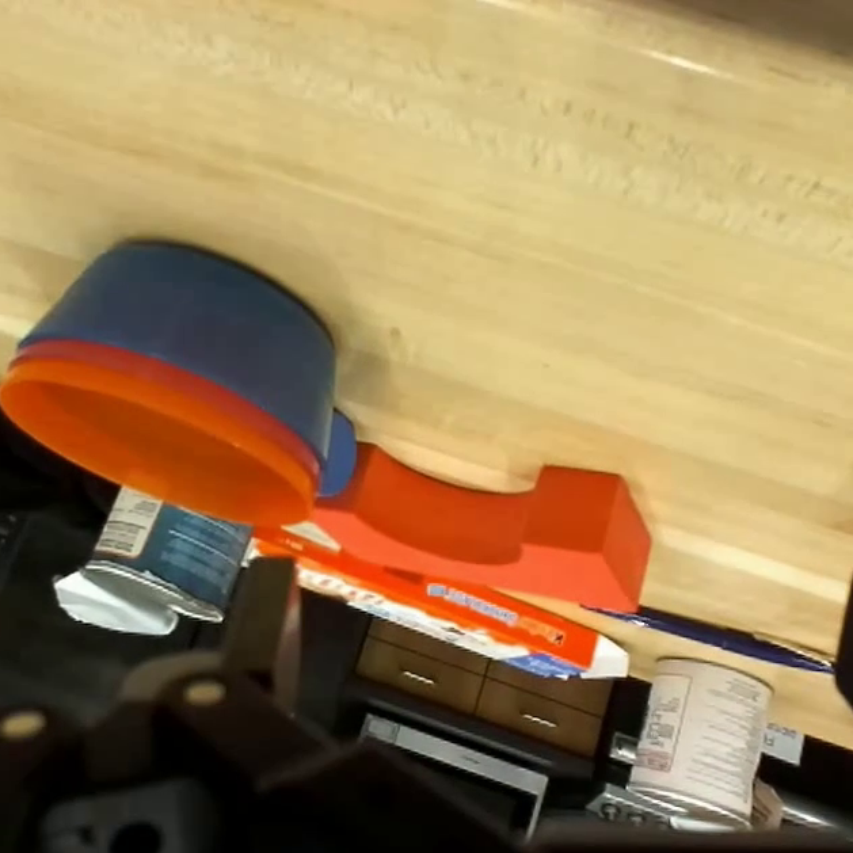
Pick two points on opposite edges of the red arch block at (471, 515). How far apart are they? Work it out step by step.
Physical size ≈ 13.6 cm
Edge pixels: (341, 492), (650, 548)
Size in the image = √((650 − 341)² + (548 − 492)²) = 314 px
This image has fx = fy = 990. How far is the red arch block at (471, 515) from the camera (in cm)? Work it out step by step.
Distance from the camera = focal length × physical size ÷ size in the image = 990 × 13.6 ÷ 314 = 42.9 cm
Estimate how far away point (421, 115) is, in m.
0.23
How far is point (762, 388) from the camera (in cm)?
29.5
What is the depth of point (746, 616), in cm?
51.5
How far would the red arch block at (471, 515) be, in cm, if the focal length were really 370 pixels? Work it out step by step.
Distance from the camera = focal length × physical size ÷ size in the image = 370 × 13.6 ÷ 314 = 16.0 cm
